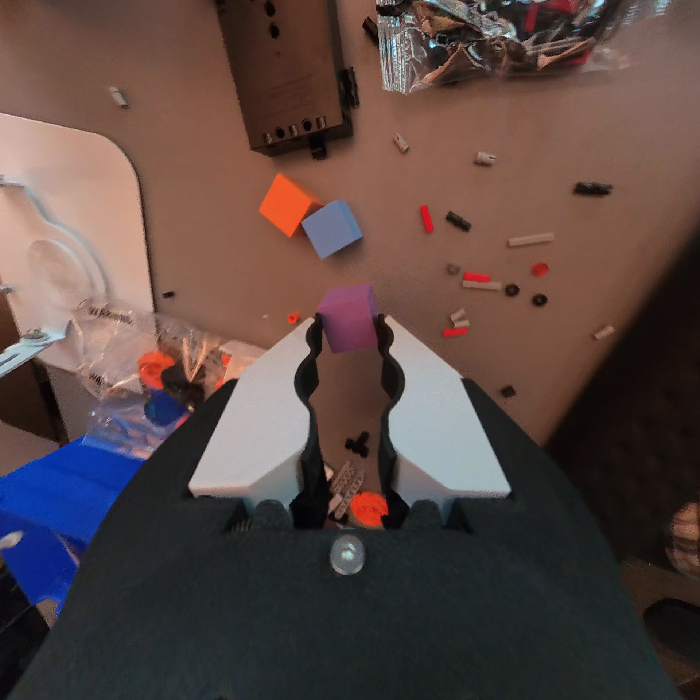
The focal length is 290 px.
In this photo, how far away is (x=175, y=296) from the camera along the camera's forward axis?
0.253 m

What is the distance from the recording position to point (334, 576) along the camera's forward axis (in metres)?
0.047

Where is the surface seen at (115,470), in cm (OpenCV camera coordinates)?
(-26.0, 13.4, 32.6)

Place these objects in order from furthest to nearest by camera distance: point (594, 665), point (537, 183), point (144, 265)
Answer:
point (144, 265)
point (537, 183)
point (594, 665)

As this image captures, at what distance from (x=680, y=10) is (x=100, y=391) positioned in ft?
1.403

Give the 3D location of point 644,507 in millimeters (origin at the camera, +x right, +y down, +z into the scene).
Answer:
(212, 113, 211)

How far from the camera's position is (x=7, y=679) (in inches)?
57.31

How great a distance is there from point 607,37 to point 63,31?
309 mm

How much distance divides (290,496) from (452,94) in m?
0.206

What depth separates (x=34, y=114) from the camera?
8.42 inches

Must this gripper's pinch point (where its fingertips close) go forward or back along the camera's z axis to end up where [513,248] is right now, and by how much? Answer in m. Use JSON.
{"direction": "forward", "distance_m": 0.030}

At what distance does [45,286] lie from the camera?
265mm

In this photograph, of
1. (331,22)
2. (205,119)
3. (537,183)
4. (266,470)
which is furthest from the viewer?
(205,119)

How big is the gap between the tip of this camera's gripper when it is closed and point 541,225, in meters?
0.129

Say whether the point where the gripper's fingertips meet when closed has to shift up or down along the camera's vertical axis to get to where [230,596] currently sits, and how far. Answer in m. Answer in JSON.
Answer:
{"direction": "down", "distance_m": 0.053}

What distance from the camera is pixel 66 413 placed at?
1.175 feet

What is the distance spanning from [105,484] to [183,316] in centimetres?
20.8

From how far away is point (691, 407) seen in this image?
6.93 inches

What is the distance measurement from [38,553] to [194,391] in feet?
1.066

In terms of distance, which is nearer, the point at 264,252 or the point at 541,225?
the point at 541,225

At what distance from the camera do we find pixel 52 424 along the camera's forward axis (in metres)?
0.376

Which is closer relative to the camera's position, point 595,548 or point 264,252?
point 595,548

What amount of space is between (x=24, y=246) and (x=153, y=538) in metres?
0.347

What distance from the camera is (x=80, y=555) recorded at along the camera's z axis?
31.2 centimetres

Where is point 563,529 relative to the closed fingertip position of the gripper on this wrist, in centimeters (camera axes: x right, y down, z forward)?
(4.1, 5.0, -9.6)

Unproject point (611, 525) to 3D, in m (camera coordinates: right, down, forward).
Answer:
(0.199, 0.134, 0.223)

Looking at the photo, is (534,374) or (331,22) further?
(534,374)
